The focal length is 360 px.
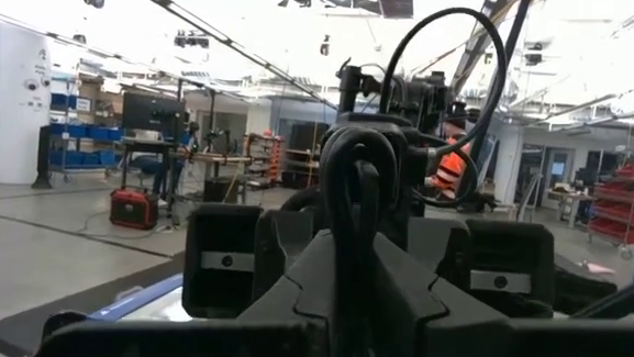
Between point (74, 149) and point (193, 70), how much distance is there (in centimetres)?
204.9

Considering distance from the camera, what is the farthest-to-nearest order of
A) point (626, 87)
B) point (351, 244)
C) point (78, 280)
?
point (626, 87) > point (78, 280) > point (351, 244)

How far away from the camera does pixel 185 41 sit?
533.6 cm

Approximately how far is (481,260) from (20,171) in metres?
5.99

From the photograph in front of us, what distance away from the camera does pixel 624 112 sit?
4.64 m

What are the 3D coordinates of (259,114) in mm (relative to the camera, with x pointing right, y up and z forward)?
(-902, 1004, 5648)

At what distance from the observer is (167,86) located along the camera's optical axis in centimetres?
556.7

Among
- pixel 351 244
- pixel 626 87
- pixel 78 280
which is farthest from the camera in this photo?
pixel 626 87

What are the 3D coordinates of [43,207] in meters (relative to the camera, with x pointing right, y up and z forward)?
(-3.198, -0.335, 4.121)

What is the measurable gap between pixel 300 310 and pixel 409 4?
14.179 ft

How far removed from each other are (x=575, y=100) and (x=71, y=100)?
6.98 meters

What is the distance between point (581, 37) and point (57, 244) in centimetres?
617.7

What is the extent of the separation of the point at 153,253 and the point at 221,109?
296.3 cm

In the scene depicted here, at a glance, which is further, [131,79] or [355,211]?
[131,79]

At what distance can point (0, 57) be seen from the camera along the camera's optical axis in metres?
4.41

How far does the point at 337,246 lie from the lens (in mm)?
92

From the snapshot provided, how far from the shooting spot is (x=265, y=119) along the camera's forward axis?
18.502 ft

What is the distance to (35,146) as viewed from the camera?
4722mm

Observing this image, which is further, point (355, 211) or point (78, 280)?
point (78, 280)

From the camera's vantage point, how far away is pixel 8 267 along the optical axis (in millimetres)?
2573

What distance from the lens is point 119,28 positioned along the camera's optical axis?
16.799 ft

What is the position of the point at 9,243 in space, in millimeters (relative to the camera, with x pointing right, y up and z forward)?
(-2622, -553, 2999)
